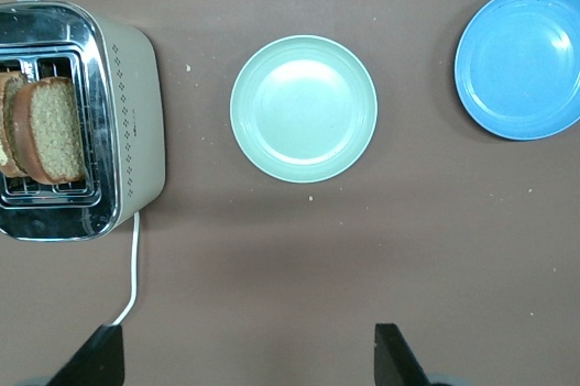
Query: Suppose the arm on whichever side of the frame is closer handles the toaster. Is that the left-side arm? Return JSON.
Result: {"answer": "yes"}
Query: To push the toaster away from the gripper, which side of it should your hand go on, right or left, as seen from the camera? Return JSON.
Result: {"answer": "right"}
